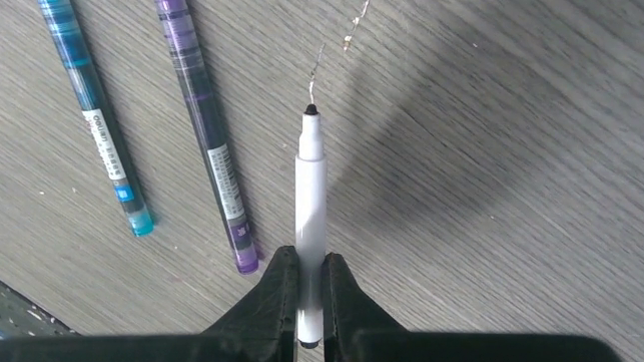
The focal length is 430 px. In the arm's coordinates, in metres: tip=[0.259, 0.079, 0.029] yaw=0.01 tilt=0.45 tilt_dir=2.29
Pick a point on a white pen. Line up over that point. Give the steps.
White pen: pixel (309, 169)
Going straight down, the gripper lands at: (330, 228)
Error right in the picture ≈ 0.003 m
Error up in the picture ≈ 0.040 m
Picture right, in the arm's axes = (cos(yaw), sin(yaw)) = (cos(0.01), sin(0.01)) = (1.000, 0.010)
Picture up, in the arm's axes = (-sin(yaw), cos(yaw)) = (-0.010, 1.000)
Move = error right × picture right + error up × picture up = 0.003 × (1.000, 0.010) + 0.040 × (-0.010, 1.000) = (0.003, 0.040) m
Goal = tip + move = (0.259, 0.079) + (0.003, 0.040) = (0.262, 0.119) m
Length of the move = √(0.003² + 0.040²) = 0.040 m
Lined up before moving (within 0.02 m)? 0.040 ≥ 0.02, so no
